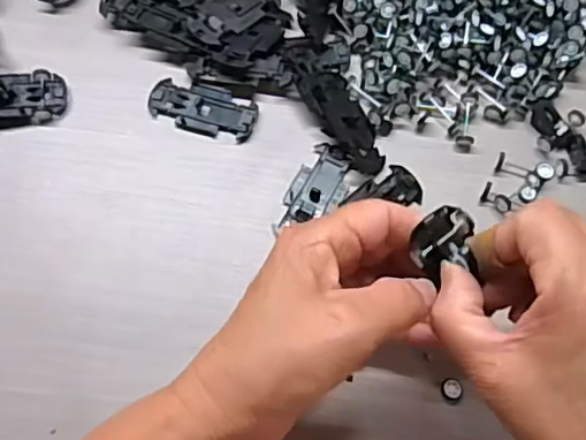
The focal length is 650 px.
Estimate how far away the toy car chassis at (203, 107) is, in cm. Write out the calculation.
Edges: (148, 96), (257, 122)
True size ≈ 6.7 cm
Apparent size = √((257 - 148)² + (122 - 96)²) = 112 px
Distance from the camera = focal length × true size / apparent size = 650 × 6.7 / 112 = 38.9 cm
